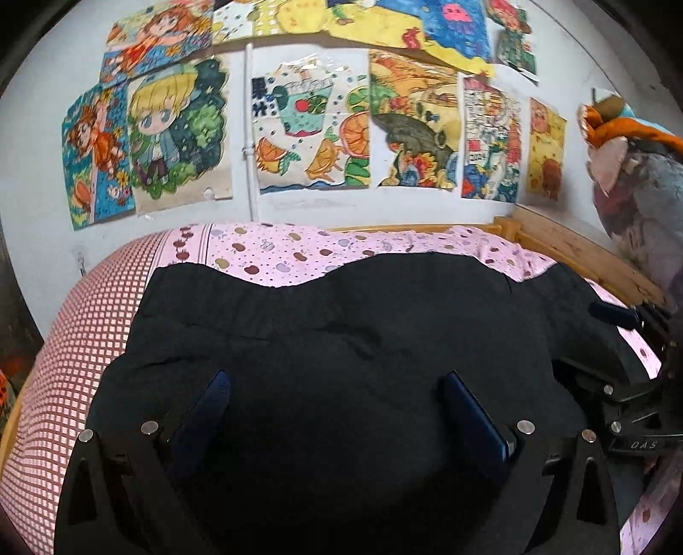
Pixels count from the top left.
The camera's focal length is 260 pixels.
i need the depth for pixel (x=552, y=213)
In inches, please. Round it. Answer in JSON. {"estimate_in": 25}
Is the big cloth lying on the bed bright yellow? No, it's black.
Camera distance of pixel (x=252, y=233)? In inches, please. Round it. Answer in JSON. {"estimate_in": 15}
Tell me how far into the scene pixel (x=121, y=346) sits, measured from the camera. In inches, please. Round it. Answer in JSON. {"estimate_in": 7}
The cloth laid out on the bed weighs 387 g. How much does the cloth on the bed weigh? The cloth on the bed weighs 387 g.
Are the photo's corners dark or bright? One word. Dark
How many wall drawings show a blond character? One drawing shows a blond character.
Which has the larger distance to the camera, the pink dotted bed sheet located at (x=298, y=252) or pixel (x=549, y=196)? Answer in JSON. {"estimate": "pixel (x=549, y=196)"}
